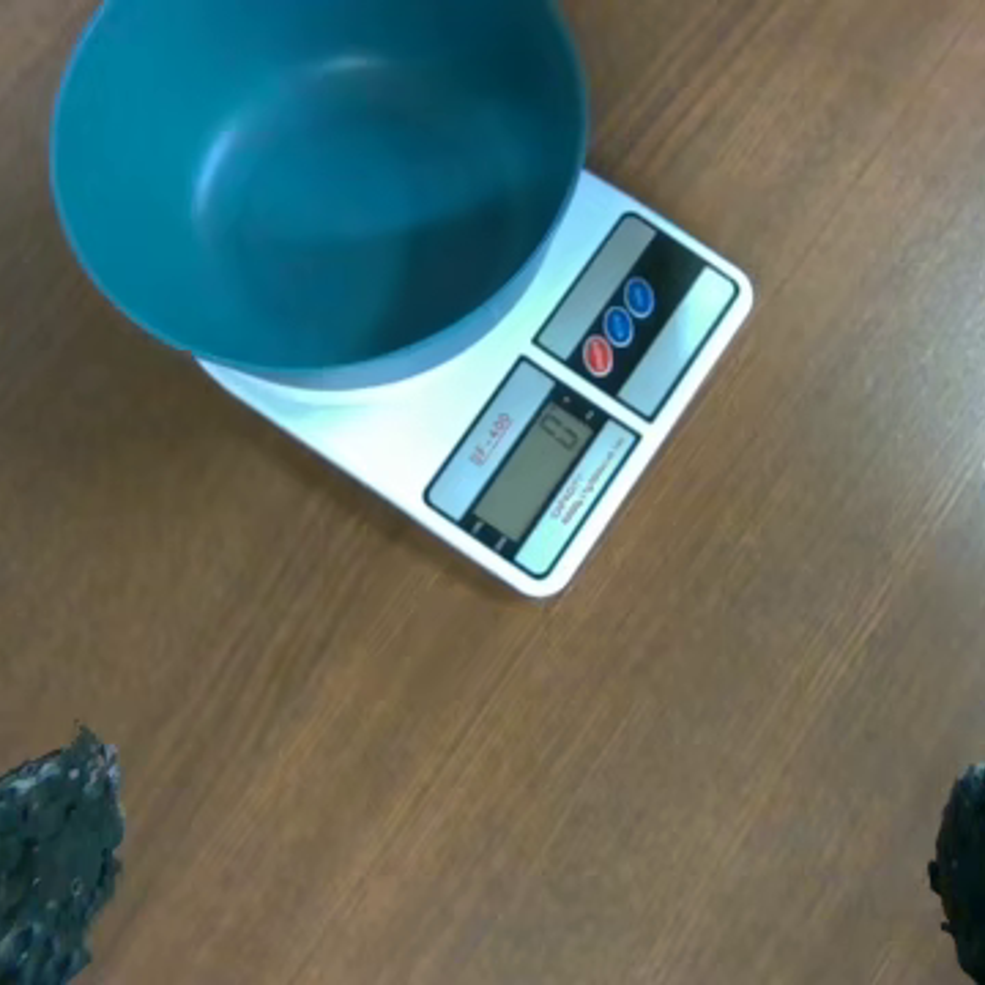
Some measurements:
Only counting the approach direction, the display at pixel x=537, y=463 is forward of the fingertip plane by 0.236 m.
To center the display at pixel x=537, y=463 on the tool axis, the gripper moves 0.002 m to the left and 0.065 m down.
